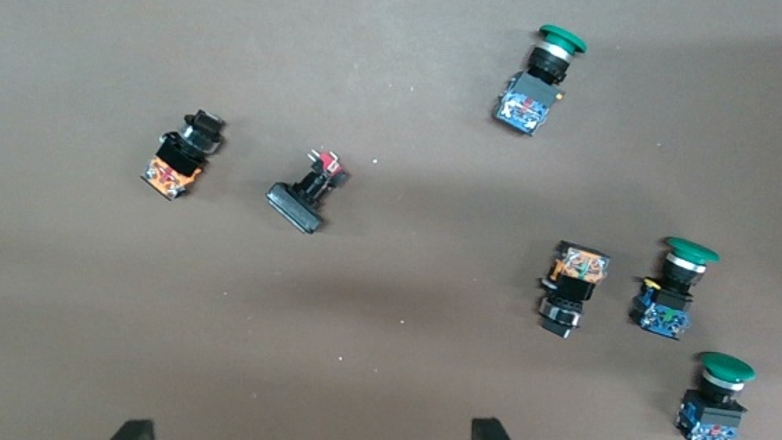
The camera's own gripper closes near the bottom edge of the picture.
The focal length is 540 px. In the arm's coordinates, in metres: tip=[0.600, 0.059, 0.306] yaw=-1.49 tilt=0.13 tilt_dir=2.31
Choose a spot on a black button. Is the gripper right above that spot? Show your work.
Black button: at (300, 192)
Going straight down, the gripper lands at: (369, 236)
Error right in the image ≈ -0.056 m
Error up in the image ≈ 0.042 m
Image right, in the arm's axes = (cos(yaw), sin(yaw)) = (cos(-1.49), sin(-1.49)) = (0.081, -0.997)
Image up, in the arm's axes = (-sin(yaw), cos(yaw)) = (0.997, 0.081)
Move = error right × image right + error up × image up = -0.056 × (0.081, -0.997) + 0.042 × (0.997, 0.081) = (0.037, 0.059) m
Goal = tip + move = (0.600, 0.059) + (0.037, 0.059) = (0.637, 0.118) m
Distance to move = √(0.037² + 0.059²) = 0.070 m
Lined up (within 0.02 m)? 0.070 ≥ 0.02, so no
